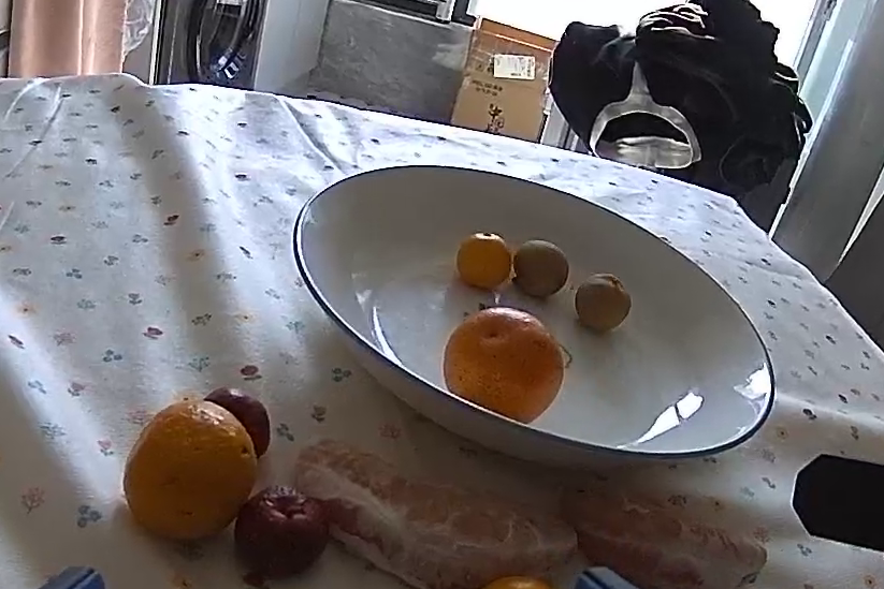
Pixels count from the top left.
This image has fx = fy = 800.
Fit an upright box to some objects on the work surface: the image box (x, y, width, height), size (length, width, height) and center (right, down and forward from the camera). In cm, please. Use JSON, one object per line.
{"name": "dark red fruit", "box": [233, 487, 96, 92], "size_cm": [2.5, 1.8, 1.8], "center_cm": [-4.4, 6.8, 21.2]}

